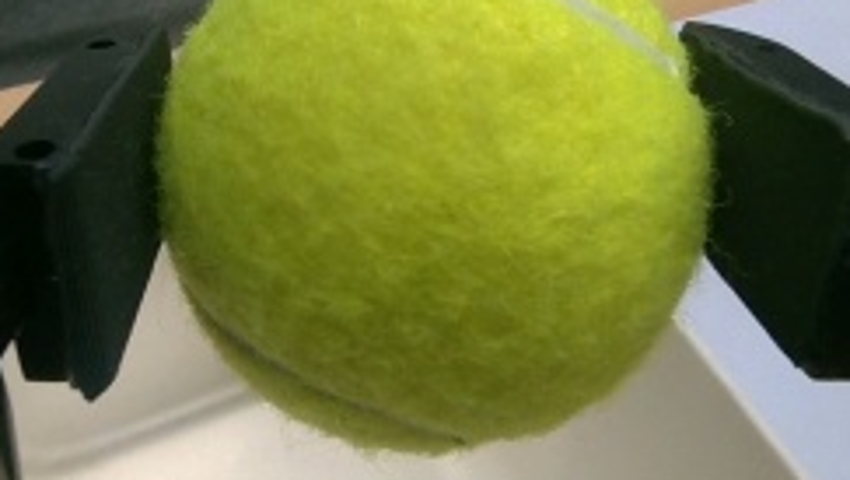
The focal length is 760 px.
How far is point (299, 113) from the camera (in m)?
0.065
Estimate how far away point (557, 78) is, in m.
0.064
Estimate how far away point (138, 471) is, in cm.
27.2
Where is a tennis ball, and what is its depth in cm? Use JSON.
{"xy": [435, 169], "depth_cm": 6.2}
